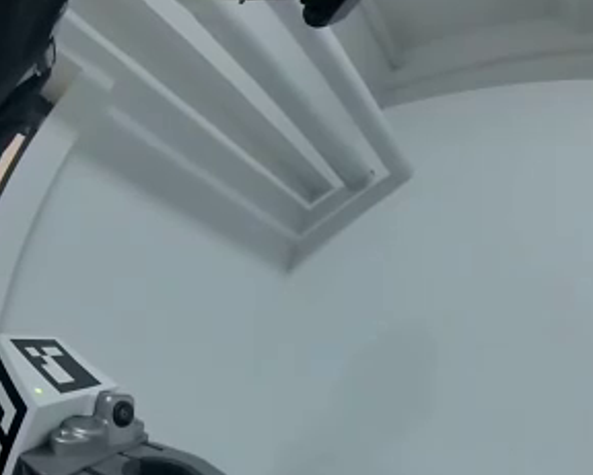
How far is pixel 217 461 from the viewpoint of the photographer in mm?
1086

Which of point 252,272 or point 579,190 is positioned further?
point 252,272

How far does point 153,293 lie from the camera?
110.8cm

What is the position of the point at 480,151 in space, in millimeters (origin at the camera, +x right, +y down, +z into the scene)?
(700, -392, 1139)

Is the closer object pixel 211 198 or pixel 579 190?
pixel 579 190

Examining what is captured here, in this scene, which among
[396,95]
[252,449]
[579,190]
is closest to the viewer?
[579,190]

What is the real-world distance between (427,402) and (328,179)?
1.123m

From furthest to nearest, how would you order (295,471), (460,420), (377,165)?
(377,165) → (295,471) → (460,420)

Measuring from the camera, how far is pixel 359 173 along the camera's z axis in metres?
1.441

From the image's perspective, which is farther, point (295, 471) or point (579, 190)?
point (295, 471)

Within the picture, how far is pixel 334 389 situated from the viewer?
40.14 inches

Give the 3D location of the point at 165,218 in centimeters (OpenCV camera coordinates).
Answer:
(-46.6, -7.8, 119.0)

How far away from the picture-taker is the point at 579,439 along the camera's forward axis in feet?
1.430

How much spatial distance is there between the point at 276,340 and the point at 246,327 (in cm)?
14.1

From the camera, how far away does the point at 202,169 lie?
132.0 cm

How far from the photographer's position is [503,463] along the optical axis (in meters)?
0.534

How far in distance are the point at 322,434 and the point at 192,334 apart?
60.5cm

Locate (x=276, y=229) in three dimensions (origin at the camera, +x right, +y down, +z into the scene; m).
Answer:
(-0.090, -0.038, 1.524)

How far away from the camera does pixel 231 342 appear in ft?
4.152

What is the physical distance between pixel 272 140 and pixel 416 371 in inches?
44.14

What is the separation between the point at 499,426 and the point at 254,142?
1.446m

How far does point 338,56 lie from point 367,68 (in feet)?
3.476

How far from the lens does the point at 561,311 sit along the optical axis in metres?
0.645
